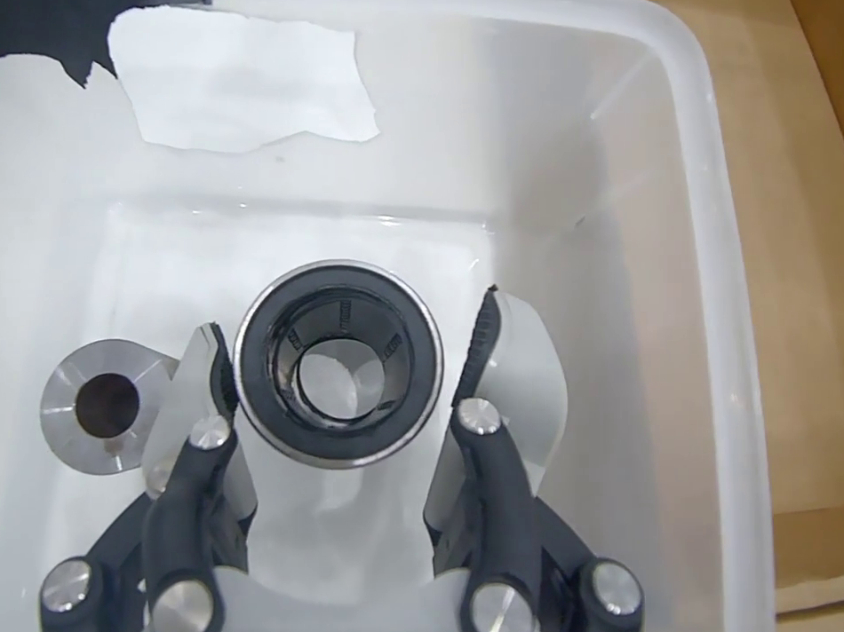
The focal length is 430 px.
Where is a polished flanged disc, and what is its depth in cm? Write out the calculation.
Position in the image: (68, 430)
Edge pixels: (76, 469), (124, 340)
Span in pixels = √((124 − 76)² + (469 − 340)²) = 138 px
Actual span ≈ 3.7 cm
Depth = focal length × actual span ÷ span in pixels = 430 × 3.7 ÷ 138 = 11.5 cm
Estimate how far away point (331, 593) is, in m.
0.156
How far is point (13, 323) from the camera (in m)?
0.154
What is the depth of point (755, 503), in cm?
7.3
